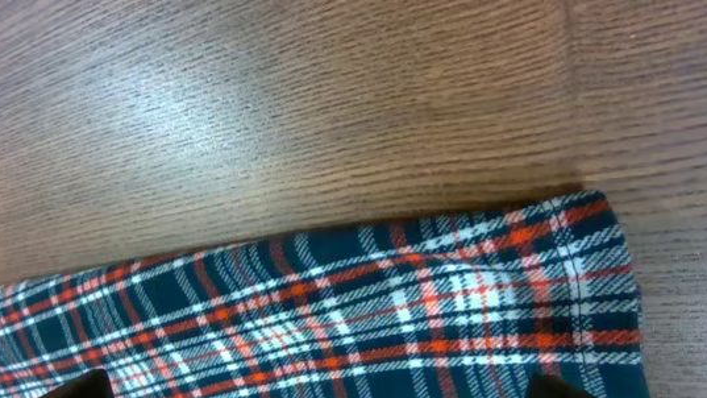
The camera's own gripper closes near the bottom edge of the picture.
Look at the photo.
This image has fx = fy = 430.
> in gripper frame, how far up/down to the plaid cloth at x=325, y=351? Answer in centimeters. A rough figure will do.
5 down
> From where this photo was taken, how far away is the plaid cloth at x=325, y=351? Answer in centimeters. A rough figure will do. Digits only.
19
